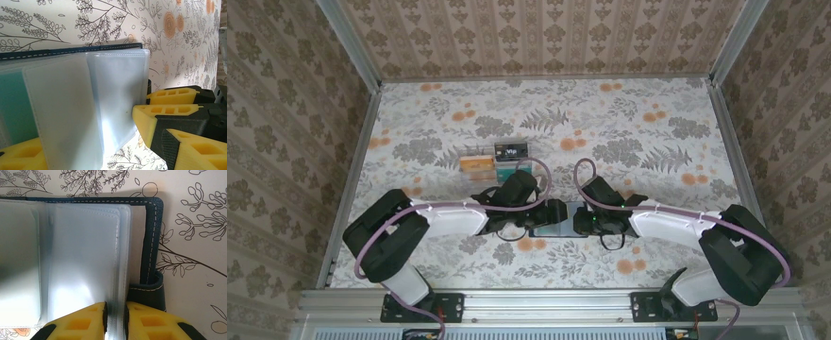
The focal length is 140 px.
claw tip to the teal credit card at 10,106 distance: 7 cm
